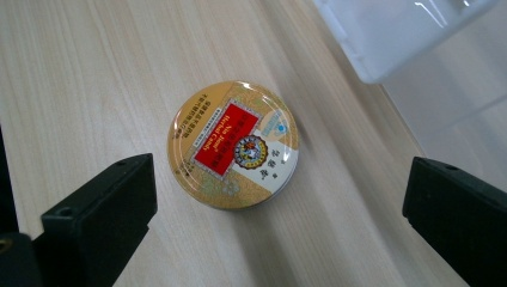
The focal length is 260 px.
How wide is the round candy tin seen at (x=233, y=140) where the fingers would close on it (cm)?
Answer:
approximately 6.8 cm
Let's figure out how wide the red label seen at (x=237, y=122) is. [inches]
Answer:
approximately 0.6 in
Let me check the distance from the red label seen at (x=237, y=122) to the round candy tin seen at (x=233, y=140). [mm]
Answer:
approximately 10 mm
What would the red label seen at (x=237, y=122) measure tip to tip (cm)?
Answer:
approximately 3.6 cm
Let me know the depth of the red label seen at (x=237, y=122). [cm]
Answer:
approximately 14.0 cm
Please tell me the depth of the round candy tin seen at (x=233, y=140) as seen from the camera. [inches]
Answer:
approximately 5.4 in
